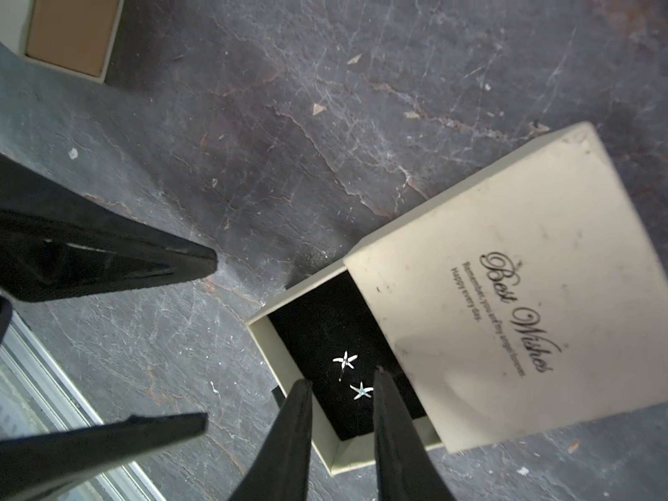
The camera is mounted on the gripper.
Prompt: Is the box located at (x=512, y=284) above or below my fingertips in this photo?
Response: The box located at (x=512, y=284) appears above the fingertips in the photo.

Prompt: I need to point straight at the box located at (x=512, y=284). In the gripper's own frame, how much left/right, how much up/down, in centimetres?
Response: In the gripper frame, pointing the fingers straight at the box located at (x=512, y=284) calls for a shift of 5.3 centimetres to the right and 3.8 centimetres up.

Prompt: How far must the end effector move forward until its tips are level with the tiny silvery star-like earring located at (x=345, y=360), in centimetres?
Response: The tiny silvery star-like earring located at (x=345, y=360): 2.8 centimetres.

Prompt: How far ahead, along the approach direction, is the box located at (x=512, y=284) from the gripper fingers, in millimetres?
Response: About 10 millimetres.

